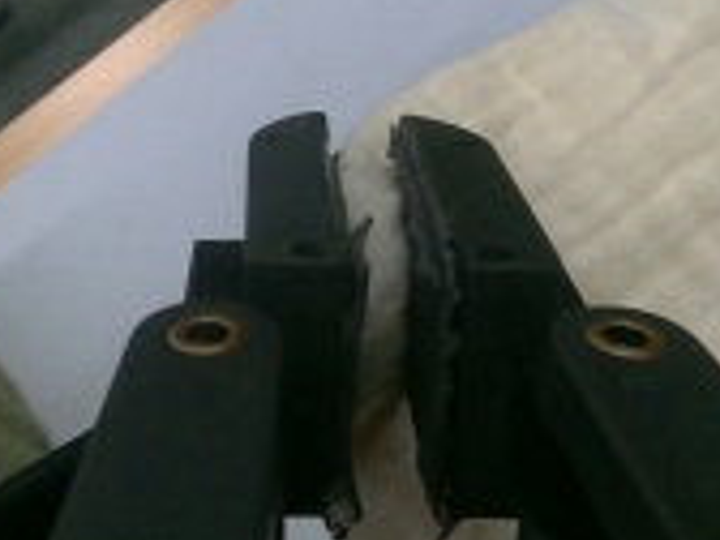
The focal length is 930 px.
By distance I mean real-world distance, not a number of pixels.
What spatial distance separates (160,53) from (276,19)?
57 millimetres

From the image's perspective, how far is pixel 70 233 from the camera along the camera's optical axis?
329 mm

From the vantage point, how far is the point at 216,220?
12.62 inches

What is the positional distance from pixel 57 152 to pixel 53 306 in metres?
0.067

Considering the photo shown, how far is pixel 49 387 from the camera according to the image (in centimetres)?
30.1

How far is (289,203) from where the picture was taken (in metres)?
0.091

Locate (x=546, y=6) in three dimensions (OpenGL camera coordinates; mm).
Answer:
(67, 96, -339)

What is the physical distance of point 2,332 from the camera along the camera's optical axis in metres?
0.314

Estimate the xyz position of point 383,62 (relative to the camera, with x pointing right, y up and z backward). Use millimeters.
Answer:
(8, 77, -340)

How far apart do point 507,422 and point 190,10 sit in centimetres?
34.4

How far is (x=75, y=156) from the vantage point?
0.346 metres

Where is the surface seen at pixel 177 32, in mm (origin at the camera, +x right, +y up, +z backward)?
(-78, 102, -389)

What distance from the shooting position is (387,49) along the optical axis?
13.51 inches

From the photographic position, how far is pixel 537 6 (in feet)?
1.115

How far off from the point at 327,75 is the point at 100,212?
0.319 ft

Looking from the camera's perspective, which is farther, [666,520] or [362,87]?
[362,87]

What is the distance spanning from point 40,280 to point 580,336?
27.7cm

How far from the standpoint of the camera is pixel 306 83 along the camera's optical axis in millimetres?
342

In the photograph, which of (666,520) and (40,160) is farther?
(40,160)
